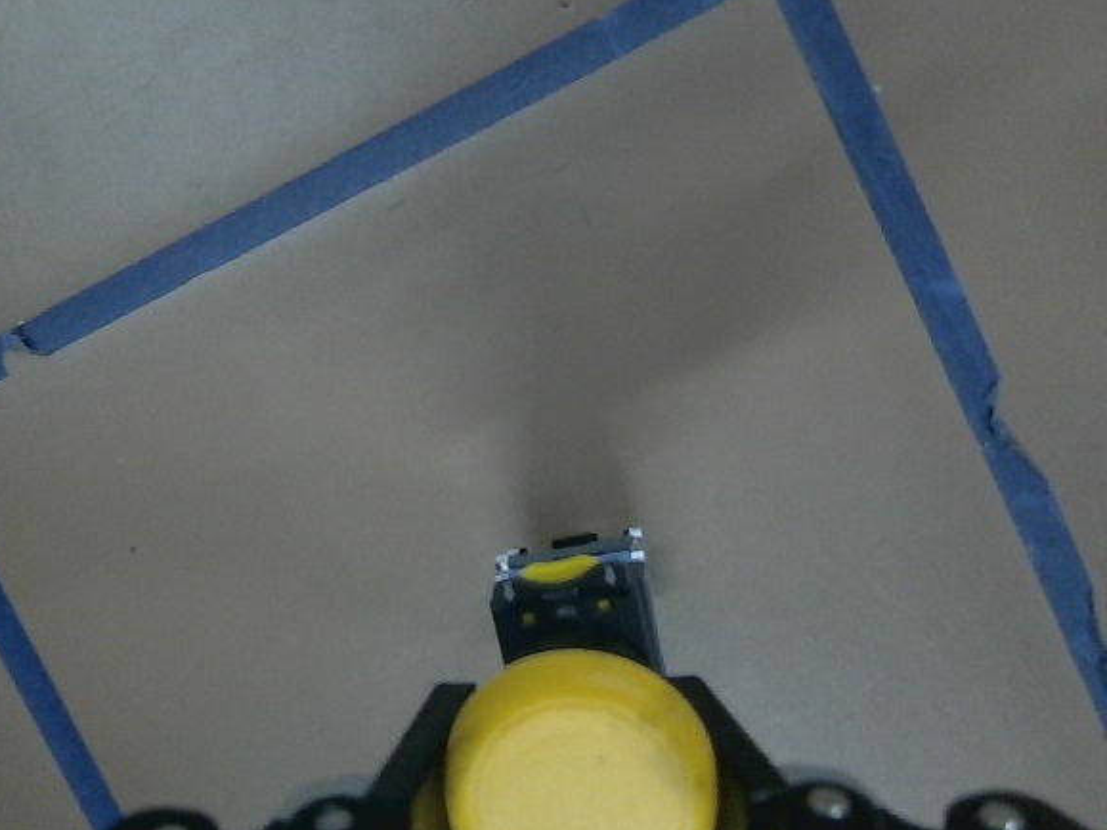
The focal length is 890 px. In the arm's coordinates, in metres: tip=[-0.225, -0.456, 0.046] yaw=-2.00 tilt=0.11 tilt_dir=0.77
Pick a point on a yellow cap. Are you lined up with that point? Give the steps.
Yellow cap: pixel (589, 771)
Where the gripper would land: (565, 732)
Offset right in the image ≈ 0.005 m
Offset up in the image ≈ 0.004 m
Image right, in the arm's axes = (cos(yaw), sin(yaw)) = (cos(-2.00), sin(-2.00)) = (-0.416, -0.909)
Image up, in the arm's axes = (-sin(yaw), cos(yaw)) = (0.909, -0.416)
Move = offset right × image right + offset up × image up = 0.005 × (-0.416, -0.909) + 0.004 × (0.909, -0.416) = (0.002, -0.006) m
Target = tip + move = (-0.225, -0.456) + (0.002, -0.006) = (-0.223, -0.462) m
Length of the move = √(0.002² + (-0.006)²) = 0.006 m
Lined up (within 0.02 m)? 0.006 < 0.02, so yes
